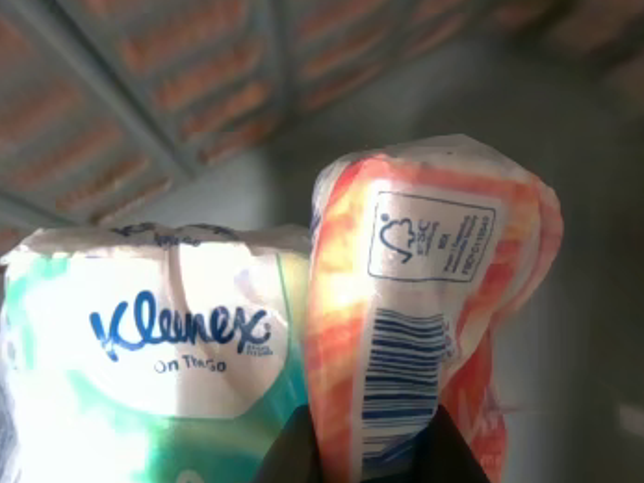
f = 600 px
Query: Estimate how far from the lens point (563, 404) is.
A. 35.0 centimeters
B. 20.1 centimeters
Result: B
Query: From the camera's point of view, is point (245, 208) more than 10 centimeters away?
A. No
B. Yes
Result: B
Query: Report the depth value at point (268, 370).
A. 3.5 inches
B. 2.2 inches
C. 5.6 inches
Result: A
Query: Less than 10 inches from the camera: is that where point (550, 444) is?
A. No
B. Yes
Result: B
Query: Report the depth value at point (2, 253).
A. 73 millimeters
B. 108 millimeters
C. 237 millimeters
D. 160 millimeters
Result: D
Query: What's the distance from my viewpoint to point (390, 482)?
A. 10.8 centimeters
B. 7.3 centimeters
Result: B
